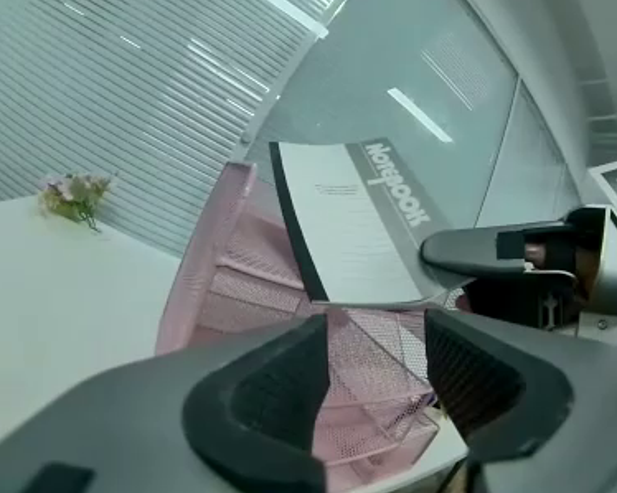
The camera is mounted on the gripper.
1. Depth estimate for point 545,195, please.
1299 millimetres
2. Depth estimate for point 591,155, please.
1576 millimetres
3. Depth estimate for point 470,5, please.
680 millimetres
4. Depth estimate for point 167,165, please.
621 millimetres
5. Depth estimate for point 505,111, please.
945 millimetres
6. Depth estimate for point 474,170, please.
967 millimetres
